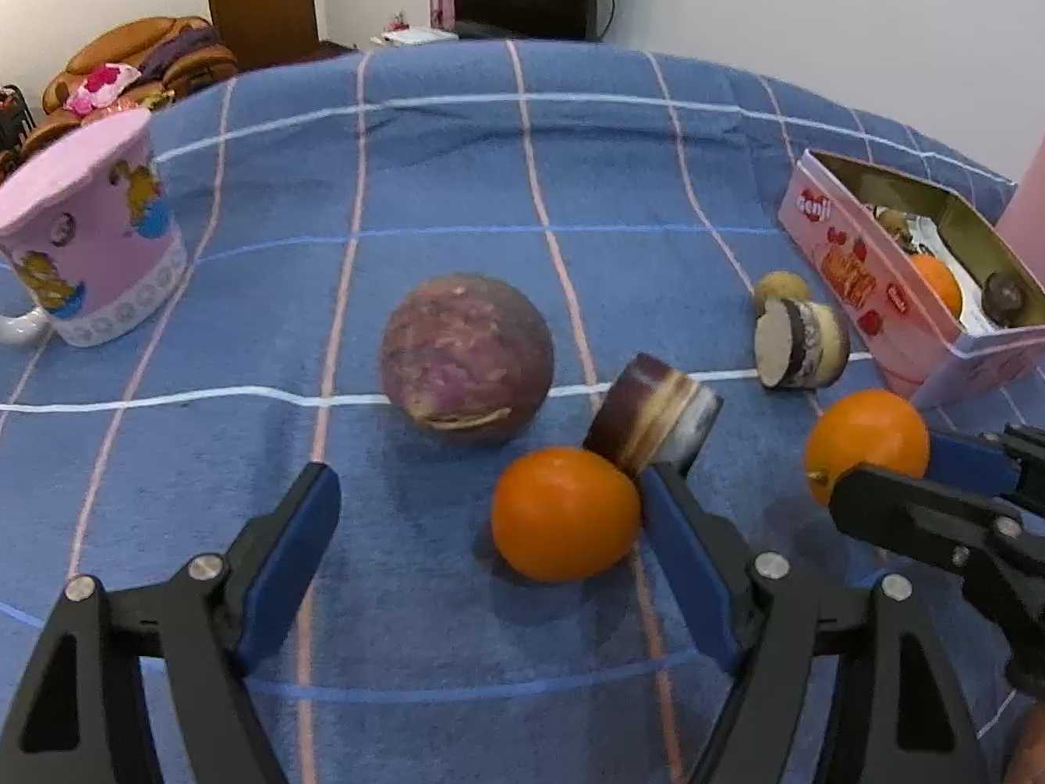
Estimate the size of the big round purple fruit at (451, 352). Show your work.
Physical size ≈ 4.7 cm
Edges: (382, 336), (553, 377)
Size in the image = √((553 − 382)² + (377 − 336)²) = 176 px
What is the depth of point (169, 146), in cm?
23.9
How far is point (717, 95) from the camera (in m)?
0.248
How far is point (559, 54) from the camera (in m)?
0.248
